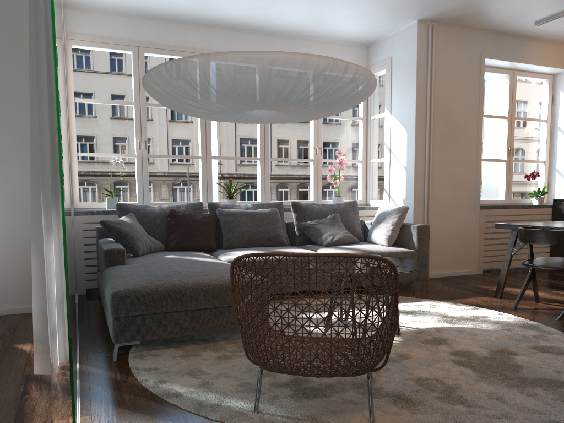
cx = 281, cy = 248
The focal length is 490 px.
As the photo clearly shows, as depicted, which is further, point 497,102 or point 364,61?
point 497,102

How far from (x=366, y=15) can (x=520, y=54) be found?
6.85 ft

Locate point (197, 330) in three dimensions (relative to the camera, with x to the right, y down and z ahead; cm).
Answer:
(-51, 50, 295)

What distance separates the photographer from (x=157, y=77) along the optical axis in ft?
8.82

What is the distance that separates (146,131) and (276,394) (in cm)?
369

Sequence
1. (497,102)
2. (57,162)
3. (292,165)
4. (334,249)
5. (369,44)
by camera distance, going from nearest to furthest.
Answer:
(57,162) → (334,249) → (369,44) → (497,102) → (292,165)

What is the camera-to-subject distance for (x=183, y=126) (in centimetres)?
5731

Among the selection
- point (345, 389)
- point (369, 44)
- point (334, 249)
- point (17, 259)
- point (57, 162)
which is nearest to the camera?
point (345, 389)

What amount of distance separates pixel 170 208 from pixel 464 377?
10.4 feet

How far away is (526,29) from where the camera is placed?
5479 millimetres

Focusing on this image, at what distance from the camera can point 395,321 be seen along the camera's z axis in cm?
196

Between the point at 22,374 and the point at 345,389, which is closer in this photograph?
the point at 345,389

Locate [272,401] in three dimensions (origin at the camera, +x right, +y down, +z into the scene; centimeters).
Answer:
(-4, 69, 219)

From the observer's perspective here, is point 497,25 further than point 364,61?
No

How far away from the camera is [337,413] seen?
2.06 metres

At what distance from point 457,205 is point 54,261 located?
14.7 ft

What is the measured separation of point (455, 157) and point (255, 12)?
2683 mm

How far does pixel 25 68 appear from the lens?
3807 millimetres

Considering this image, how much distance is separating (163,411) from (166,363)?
613 millimetres

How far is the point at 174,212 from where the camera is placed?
15.1 ft

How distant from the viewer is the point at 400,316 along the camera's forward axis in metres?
3.73

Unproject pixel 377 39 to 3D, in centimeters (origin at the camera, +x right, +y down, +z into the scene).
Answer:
(114, -248, 579)

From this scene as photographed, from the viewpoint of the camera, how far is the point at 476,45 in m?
5.50
